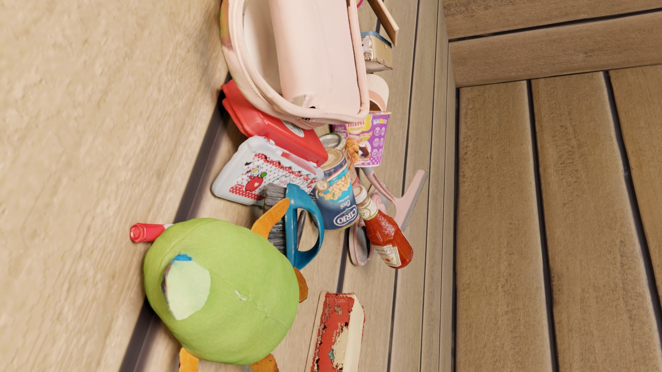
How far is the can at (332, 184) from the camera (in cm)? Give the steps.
Edge pixels: (326, 148), (343, 228)
True size parallel to the image plane ≈ 12.7 cm
Apparent size = √((343 - 326)² + (228 - 148)²) = 82 px
Focal length ≈ 470 px
Depth = focal length × true size / apparent size = 470 × 12.7 / 82 = 72.8 cm
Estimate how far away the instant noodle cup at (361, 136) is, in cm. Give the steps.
Edge pixels: (332, 130), (386, 130)
True size parallel to the image plane ≈ 9.9 cm
Apparent size = 386 - 332 = 54 px
Depth = focal length × true size / apparent size = 470 × 9.9 / 54 = 86.2 cm
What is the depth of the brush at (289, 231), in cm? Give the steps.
Edge pixels: (290, 183), (300, 269)
True size parallel to the image plane ≈ 10.5 cm
Apparent size = √((300 - 290)² + (269 - 183)²) = 87 px
Depth = focal length × true size / apparent size = 470 × 10.5 / 87 = 56.7 cm
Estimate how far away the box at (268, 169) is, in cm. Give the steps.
Edge pixels: (232, 79), (232, 201)
True size parallel to the image plane ≈ 15.2 cm
Apparent size = 201 - 79 = 122 px
Depth = focal length × true size / apparent size = 470 × 15.2 / 122 = 58.6 cm
